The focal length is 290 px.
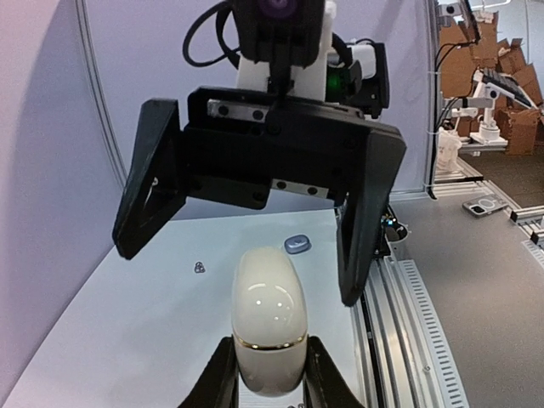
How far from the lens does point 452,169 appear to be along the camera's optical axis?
963mm

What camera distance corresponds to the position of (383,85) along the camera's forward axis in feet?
1.44

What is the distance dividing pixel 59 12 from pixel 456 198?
1365mm

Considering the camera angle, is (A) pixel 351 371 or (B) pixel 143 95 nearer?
(A) pixel 351 371

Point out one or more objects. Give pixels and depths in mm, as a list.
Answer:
- case (269, 315): 74 mm

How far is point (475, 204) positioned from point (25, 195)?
1.24m

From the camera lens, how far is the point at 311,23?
0.10 m

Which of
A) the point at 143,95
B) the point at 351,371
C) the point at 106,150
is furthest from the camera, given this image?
the point at 106,150

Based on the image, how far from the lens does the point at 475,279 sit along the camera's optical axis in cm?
50.8

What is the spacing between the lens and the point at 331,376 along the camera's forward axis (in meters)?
0.07

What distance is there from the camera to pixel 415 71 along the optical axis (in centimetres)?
70.5

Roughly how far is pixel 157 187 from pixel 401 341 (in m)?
0.48

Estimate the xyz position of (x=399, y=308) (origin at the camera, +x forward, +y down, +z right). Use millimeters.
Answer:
(497, 210, 250)

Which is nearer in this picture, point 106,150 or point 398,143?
point 398,143

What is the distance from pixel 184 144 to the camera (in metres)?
0.16

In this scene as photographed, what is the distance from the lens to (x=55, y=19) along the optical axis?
1.870 ft

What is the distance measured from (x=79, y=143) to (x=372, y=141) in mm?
881

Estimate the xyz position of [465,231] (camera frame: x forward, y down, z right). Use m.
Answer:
(0.654, 0.085, 0.525)
